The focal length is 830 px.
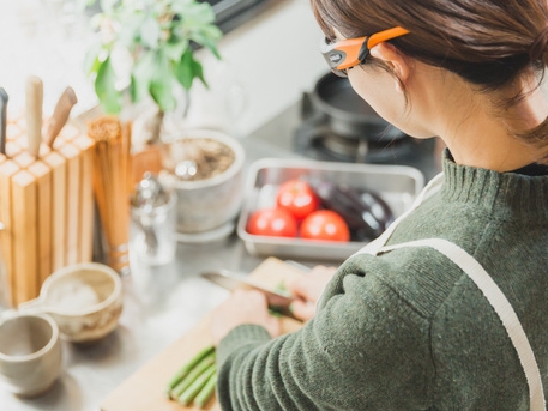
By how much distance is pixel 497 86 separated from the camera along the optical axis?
718 mm

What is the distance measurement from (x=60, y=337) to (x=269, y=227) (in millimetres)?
388

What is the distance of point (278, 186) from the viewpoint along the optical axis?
150 cm

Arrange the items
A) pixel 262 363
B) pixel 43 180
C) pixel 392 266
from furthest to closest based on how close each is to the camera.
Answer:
1. pixel 43 180
2. pixel 262 363
3. pixel 392 266

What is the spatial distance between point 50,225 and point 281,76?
0.93m

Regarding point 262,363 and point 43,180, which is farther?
point 43,180

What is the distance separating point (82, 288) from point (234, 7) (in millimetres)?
820

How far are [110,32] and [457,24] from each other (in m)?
0.71

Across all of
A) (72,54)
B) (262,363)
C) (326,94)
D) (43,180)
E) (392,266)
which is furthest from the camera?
(326,94)

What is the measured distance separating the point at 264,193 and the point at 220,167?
0.41ft

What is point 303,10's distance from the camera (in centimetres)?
199

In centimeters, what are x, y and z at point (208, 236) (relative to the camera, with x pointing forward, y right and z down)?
(139, -11, 5)

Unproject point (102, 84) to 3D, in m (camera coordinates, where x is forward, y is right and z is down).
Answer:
(1.17, -0.24, -0.17)

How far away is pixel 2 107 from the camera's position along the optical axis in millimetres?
1083

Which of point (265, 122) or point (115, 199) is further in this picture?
point (265, 122)

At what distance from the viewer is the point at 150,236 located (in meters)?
1.31

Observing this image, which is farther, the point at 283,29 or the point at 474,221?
the point at 283,29

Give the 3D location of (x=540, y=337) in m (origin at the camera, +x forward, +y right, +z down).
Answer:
(0.76, 0.24, 0.12)

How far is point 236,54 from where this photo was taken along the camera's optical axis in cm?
180

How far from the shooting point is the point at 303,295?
3.86ft

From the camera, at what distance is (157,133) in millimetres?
1354

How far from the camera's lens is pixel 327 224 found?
1363 mm

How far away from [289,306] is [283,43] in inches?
36.3
